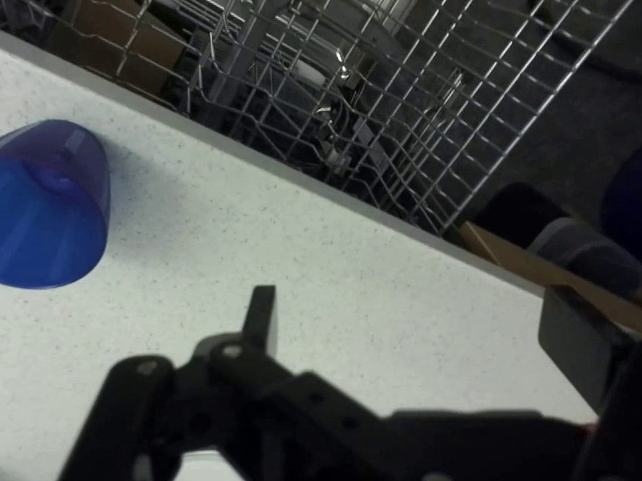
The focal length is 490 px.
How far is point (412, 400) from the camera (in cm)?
48.2
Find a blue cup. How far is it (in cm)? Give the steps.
Pixel: (18, 206)
Edges: (1, 137), (51, 286)
Size in pixels = √((51 - 1)² + (286 - 137)²) = 157 px
True size ≈ 7.8 cm
Distance from the camera = focal length · true size / size in pixels = 490 · 7.8 / 157 = 24.3 cm
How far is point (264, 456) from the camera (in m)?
0.10
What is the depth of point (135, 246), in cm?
34.3
